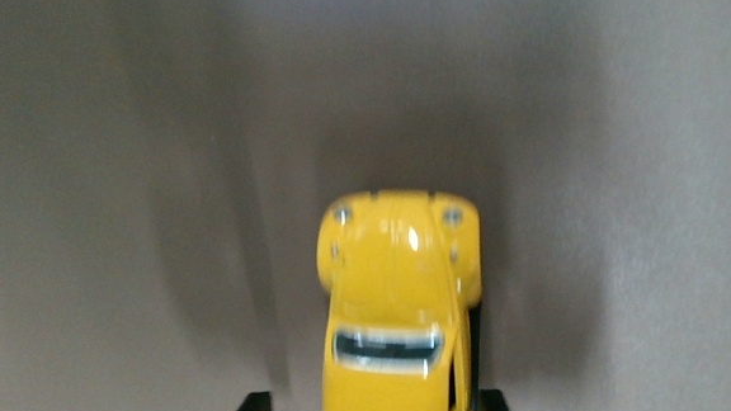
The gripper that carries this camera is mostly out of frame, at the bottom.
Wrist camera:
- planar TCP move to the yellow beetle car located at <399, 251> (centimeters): 1 to the right and 6 up
